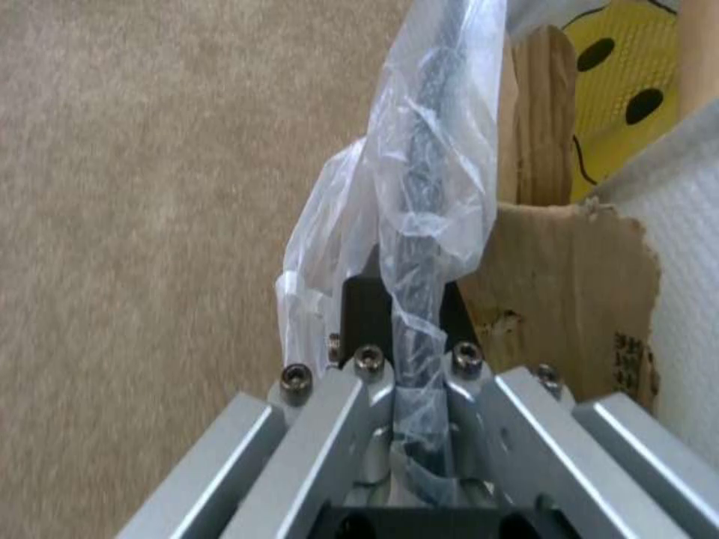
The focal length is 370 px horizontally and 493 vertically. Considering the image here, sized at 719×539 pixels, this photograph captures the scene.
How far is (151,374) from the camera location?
0.336 m

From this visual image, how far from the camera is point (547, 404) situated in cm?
7.8

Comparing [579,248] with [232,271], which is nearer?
[579,248]

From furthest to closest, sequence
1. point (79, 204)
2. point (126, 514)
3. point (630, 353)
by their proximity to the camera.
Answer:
point (79, 204) → point (126, 514) → point (630, 353)

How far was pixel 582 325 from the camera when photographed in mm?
141

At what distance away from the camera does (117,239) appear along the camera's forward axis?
36.8cm

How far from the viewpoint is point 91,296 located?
34.6 cm

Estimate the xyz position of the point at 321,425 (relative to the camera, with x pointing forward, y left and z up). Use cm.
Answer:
(7.7, 0.8, -2.4)

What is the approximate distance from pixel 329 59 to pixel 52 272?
0.372 meters

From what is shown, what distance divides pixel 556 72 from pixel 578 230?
0.057 m

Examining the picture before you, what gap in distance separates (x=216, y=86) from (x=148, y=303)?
8.70 inches

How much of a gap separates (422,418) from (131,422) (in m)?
0.320

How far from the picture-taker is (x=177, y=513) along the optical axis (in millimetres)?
61

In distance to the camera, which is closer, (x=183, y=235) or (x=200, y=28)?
(x=183, y=235)

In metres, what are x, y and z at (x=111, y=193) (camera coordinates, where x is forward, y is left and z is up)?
(0.381, 0.260, 0.062)

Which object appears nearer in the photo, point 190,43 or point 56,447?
point 56,447

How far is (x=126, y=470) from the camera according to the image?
310mm

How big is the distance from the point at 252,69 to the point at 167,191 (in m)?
0.167

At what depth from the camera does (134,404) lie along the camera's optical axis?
12.83 inches

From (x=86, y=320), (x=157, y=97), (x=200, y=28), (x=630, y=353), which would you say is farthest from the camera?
(x=200, y=28)

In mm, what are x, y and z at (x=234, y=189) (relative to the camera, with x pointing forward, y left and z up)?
(413, 141, 70)

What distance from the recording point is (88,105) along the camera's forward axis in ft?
1.338

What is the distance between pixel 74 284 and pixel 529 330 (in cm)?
39.4
